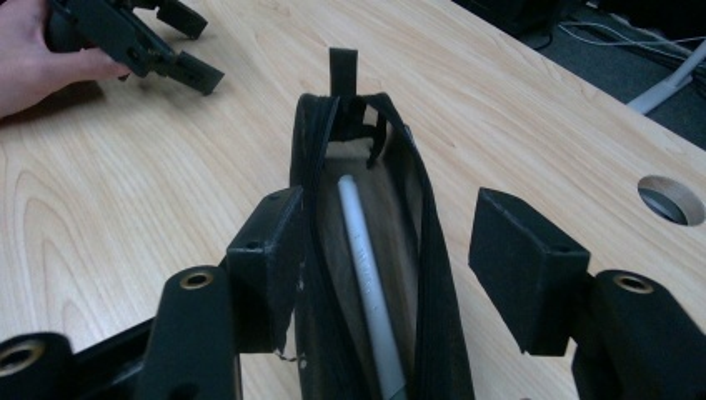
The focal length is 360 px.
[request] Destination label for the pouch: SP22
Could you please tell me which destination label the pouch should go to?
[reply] The pouch should go to SP22.
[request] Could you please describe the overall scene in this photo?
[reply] A dark zippered pouch with a pale, slender stick-like item inside sits on a light wood-grain table, between two black gripper fingers. At the upper left, a hand is beside another black mechanical device. Some cables are visible on the dark floor at the upper right.
[request] Guess how far the spot at (517, 120) is from the lens. Roughly is fine.
[reply] 33 cm
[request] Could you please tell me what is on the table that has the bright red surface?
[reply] The table actually has a light wood-grain surface rather than a bright red one.
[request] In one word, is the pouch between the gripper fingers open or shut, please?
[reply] Open
